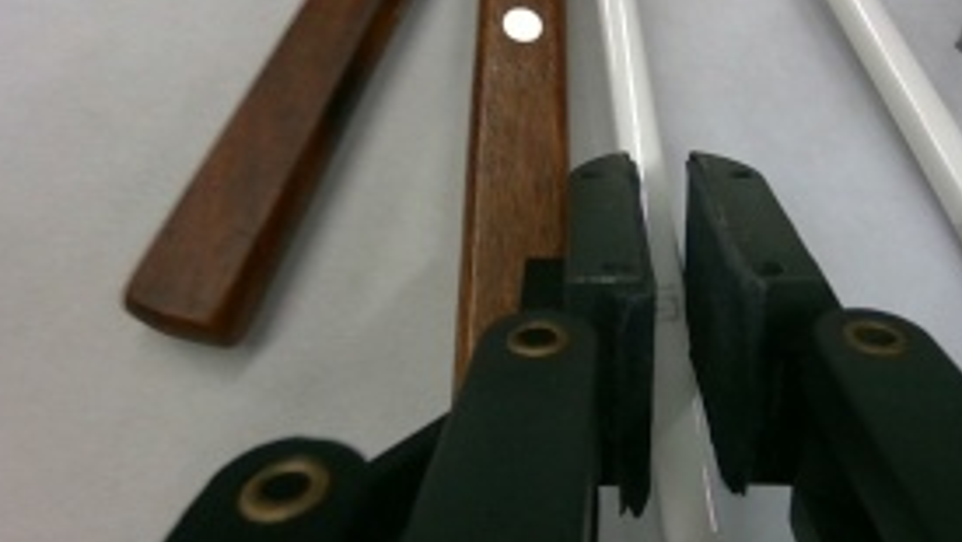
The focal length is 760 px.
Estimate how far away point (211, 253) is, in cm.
10.4
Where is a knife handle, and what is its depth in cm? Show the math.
Location: (515, 75)
Endpoints: (473, 119), (564, 125)
Size in pixels = √((564 - 473)² + (125 - 119)²) = 91 px
Actual size ≈ 1.4 cm
Distance = focal length × actual size / size in pixels = 760 × 1.4 / 91 = 11.7 cm
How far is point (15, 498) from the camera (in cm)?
9.9
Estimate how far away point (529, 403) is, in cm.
6.0
